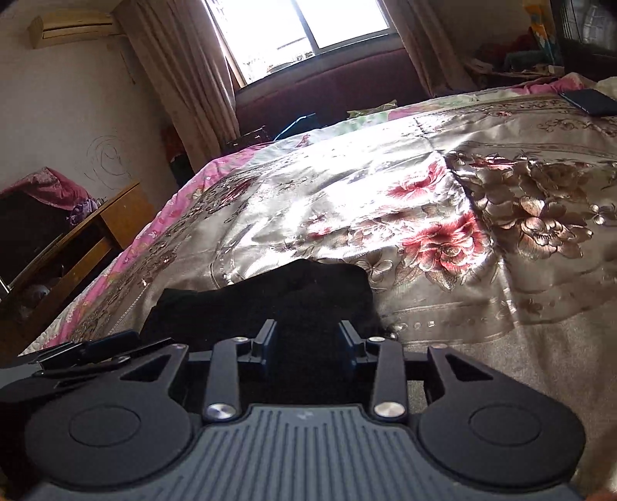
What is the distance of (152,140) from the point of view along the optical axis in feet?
6.827

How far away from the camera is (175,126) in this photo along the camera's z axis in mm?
2025

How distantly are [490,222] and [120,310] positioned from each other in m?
0.549

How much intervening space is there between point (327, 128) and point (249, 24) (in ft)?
5.946

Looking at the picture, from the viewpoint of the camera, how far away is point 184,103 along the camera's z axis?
6.370 feet

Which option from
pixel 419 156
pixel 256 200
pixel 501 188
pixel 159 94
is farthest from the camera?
pixel 159 94

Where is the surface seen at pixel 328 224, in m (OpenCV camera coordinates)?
(0.033, -0.047, 0.391)

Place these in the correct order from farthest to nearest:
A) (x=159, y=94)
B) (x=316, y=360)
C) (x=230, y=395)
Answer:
(x=159, y=94) → (x=316, y=360) → (x=230, y=395)

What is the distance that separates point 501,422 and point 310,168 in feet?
2.057

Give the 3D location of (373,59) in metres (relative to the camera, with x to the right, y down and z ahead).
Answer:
(0.485, -1.388, 1.609)

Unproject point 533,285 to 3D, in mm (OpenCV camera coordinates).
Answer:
(178, 21, 169)

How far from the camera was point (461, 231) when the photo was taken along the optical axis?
0.254 m

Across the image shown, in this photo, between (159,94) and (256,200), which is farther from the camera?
(159,94)

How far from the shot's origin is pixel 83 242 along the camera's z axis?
1062mm

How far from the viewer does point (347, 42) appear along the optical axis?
1748 mm

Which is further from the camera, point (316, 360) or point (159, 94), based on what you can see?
point (159, 94)

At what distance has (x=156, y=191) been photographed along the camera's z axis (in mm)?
2098

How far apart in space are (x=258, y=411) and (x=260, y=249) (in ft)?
1.154

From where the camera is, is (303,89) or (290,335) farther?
(303,89)

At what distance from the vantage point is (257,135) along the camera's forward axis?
185.5cm

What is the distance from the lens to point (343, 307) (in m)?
0.220

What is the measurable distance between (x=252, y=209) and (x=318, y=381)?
1.393 feet

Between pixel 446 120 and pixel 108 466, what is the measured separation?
2.493 ft
